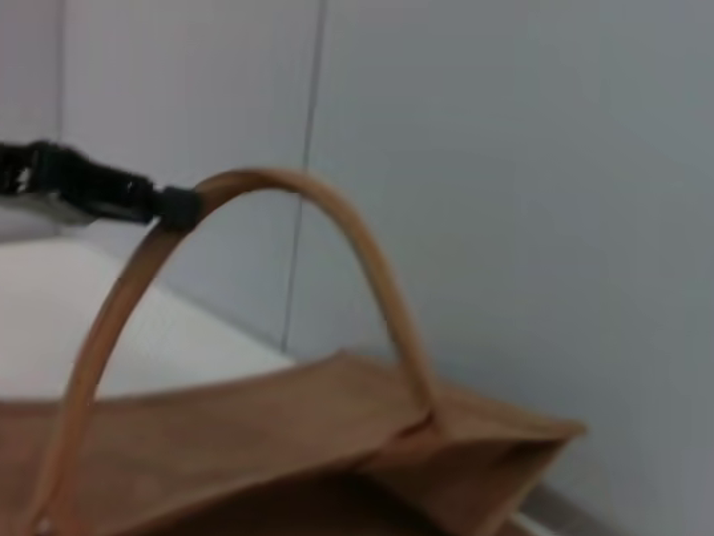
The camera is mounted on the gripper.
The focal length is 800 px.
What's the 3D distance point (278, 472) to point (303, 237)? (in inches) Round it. 9 in.
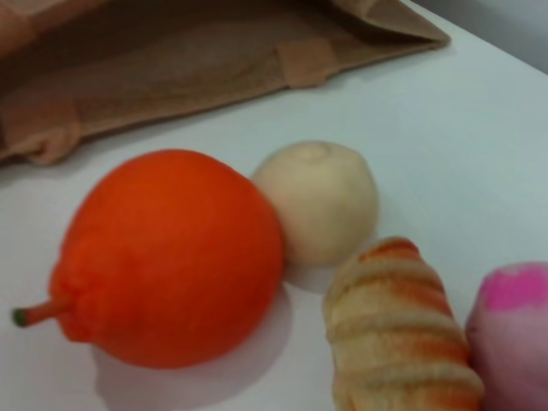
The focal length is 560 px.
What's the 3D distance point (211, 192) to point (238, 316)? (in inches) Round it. 2 in.
